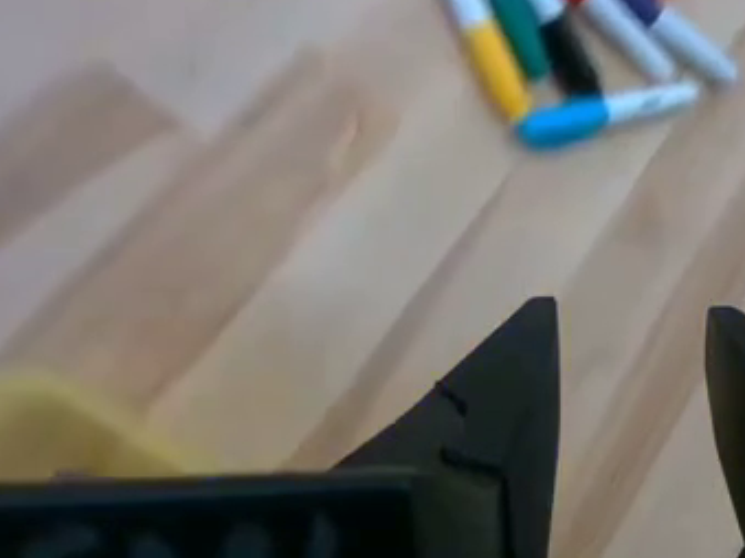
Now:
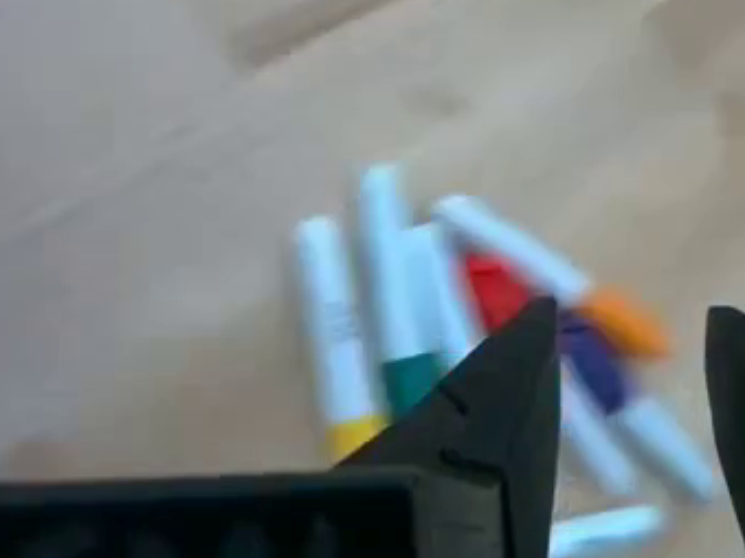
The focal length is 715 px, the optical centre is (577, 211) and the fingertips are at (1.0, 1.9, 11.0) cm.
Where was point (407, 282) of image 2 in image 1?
out of view
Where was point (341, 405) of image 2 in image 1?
[468, 15]
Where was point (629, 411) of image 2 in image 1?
[661, 20]
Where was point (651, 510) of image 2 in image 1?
[689, 87]
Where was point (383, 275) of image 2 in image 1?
out of view
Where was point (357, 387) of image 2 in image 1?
[475, 5]
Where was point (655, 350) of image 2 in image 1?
out of view
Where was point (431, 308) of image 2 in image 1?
out of view
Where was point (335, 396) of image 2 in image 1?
[463, 10]
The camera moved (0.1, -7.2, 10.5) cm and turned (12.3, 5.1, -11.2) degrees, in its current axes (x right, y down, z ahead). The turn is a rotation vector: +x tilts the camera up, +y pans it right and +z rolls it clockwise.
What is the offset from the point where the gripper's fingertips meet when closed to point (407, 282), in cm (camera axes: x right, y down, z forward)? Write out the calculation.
Match in image 1: out of view, so can't triangulate
Estimated depth ≈ 18.8 cm
Right of the camera = (x - centre x) × depth / focal length = (407 - 577) × 18.8 / 715 = -4.5 cm
Down from the camera = (y - centre y) × depth / focal length = (282 - 211) × 18.8 / 715 = 1.9 cm
From the fingertips = (right, down, depth) - fingertips = (-4.5, 1.9, 18.8) - (1.0, 1.9, 11.0) = (-5.5, 0.0, 7.8) cm
Between the fingers? no
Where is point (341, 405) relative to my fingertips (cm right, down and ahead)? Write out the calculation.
Match in image 1: (468, 15)
Lens distortion: small
Corrected for the turn = (468, 15) rotated by (-12.3, -5.1, 11.2) degrees = (432, 148)
Shift in y = 148 - 405 = -257 px
Pixels from centre = 148 - 211 = -63 px
Depth = (focal length × move down - pixels from centre × move ahead) / shift = (715 × (-7.2) - (-63) × 10.5) / (-257) = (-5148 - (-661.5)) / (-257) = -4486.5 / (-257) = 17.5 cm
Right of the camera = (x - centre x) × depth / focal length = (341 - 577) × 17.5 / 715 = -5.8 cm
Down from the camera = (y - centre y) × depth / focal length = (405 - 211) × 17.5 / 715 = 4.7 cm
From the fingertips = (right, down, depth) - fingertips = (-5.8, 4.7, 17.5) - (1.0, 1.9, 11.0) = (-6.8, 2.8, 6.5) cm
Between the fingers? no
